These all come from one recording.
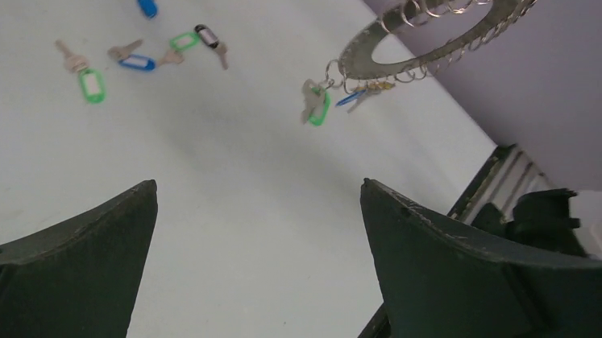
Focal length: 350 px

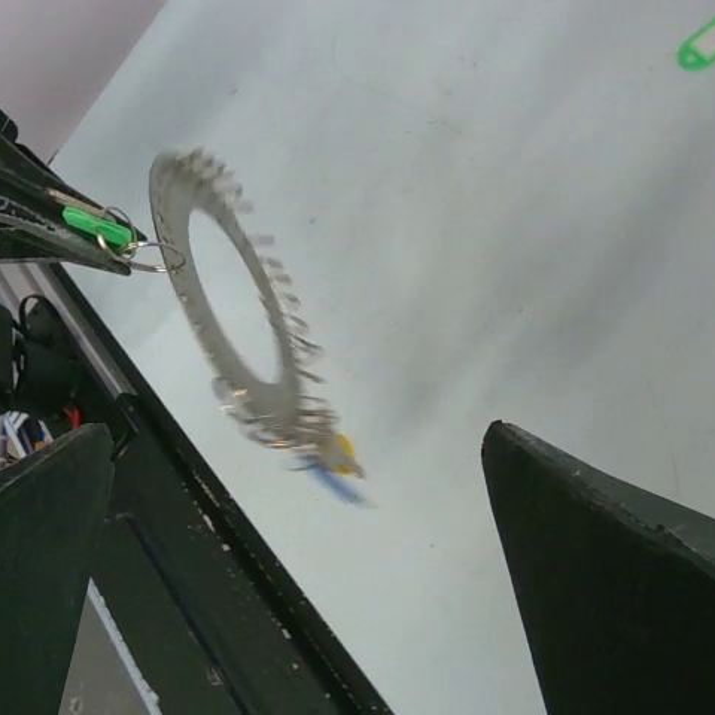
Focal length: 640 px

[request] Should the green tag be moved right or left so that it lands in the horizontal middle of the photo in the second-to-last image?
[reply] right
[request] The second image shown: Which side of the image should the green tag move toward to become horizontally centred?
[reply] right
